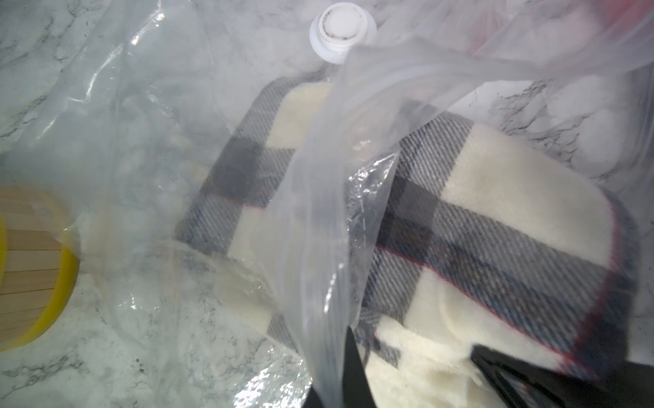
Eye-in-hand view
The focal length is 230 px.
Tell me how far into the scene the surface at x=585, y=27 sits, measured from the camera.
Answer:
0.198 meters
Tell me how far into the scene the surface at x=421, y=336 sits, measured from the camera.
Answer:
0.126 meters
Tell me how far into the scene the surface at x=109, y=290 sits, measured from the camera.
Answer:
0.234 meters
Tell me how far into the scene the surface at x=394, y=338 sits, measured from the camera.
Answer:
0.131 meters
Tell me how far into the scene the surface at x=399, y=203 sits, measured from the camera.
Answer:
0.142 meters
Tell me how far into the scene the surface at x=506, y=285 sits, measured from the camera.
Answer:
0.113 meters
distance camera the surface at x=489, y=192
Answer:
0.131 meters
